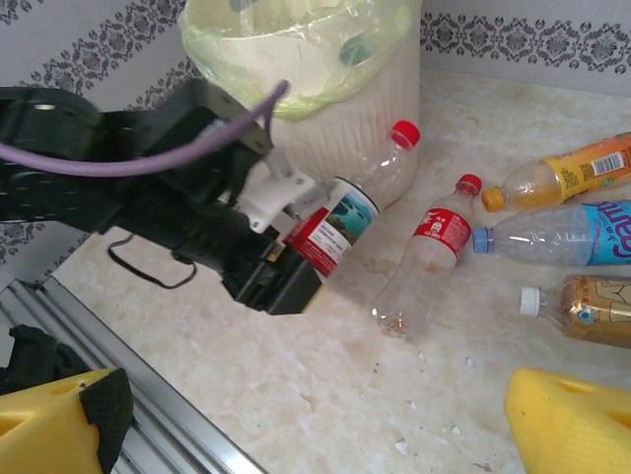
Operator: To bring the blue-labelled bottle near 584,234 toward the cap near 404,133, should the gripper drag it leftward in the image?
[A] no
[B] yes
Robot: [B] yes
Operator: In this photo, which way should my eyes move to go from the blue-labelled bottle near 584,234 to the cap near 404,133, right or left?
[A] left
[B] right
Robot: [A] left
